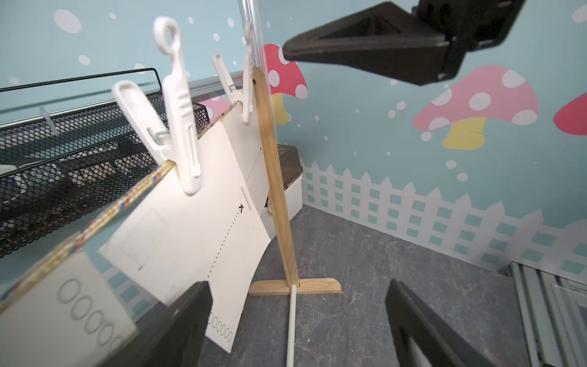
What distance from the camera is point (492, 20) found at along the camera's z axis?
0.09 meters

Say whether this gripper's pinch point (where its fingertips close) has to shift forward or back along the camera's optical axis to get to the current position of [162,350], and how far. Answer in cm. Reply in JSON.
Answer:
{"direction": "back", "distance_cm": 3.0}

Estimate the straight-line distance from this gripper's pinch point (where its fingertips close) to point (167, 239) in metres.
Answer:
0.07

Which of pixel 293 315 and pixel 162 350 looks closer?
pixel 162 350

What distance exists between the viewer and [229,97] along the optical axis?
0.617 feet

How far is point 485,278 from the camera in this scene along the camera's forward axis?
476 mm

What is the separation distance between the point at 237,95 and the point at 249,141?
4.9 centimetres

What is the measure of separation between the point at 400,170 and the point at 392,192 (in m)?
0.07

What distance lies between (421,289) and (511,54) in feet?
1.51

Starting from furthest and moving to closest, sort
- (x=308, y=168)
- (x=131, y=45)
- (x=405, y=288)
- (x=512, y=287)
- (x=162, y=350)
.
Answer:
(x=308, y=168) > (x=512, y=287) > (x=131, y=45) > (x=405, y=288) > (x=162, y=350)

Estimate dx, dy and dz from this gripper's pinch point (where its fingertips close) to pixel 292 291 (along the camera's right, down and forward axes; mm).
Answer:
(-9, 197, 384)

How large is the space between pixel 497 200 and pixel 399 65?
539mm

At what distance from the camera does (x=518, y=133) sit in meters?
0.39

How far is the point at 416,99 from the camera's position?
0.46 metres

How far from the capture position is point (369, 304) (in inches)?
17.88

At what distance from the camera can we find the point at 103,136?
37.5cm

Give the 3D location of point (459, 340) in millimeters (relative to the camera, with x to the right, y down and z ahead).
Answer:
(50, 47, 63)

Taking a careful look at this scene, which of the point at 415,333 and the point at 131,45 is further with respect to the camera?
the point at 131,45

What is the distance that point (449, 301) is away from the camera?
443mm

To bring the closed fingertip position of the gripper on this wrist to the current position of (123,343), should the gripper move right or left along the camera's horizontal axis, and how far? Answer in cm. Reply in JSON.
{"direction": "left", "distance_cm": 6.6}

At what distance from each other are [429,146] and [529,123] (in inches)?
6.25

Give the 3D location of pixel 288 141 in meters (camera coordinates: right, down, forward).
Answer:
(-0.027, -0.124, 0.737)

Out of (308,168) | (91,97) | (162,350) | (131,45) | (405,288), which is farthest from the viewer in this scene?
(308,168)

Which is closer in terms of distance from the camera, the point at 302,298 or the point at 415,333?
the point at 415,333

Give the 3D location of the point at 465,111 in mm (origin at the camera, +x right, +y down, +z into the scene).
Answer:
(346, -127, 419)

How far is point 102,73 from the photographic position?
39.0cm

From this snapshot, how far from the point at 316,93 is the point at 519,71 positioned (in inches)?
16.13
